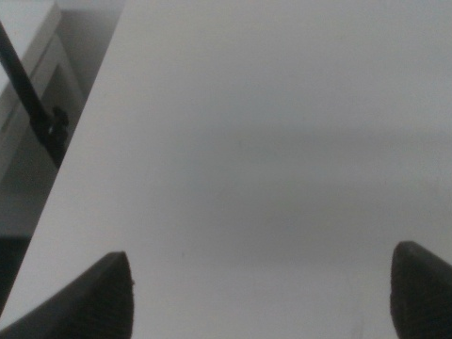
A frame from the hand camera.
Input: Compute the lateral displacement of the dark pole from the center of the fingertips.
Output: 23.5cm to the left.
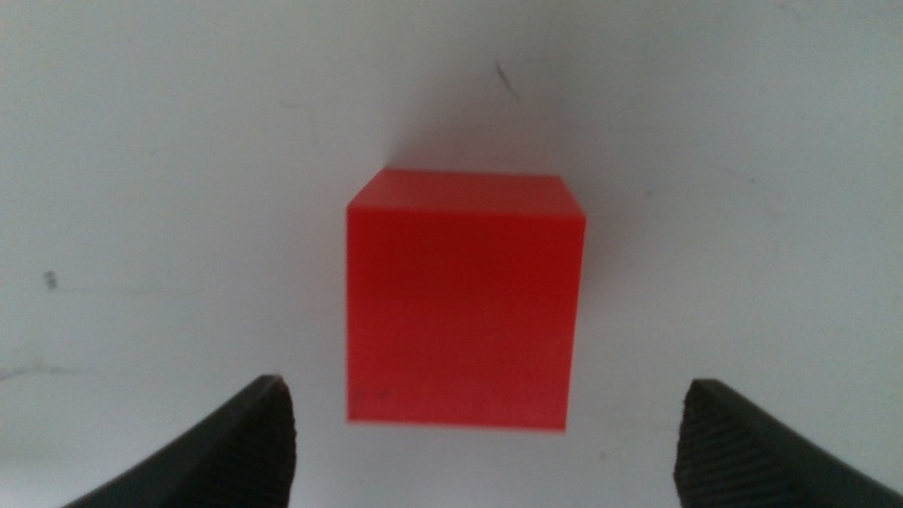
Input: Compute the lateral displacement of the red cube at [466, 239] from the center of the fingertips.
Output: 0.4cm to the left.
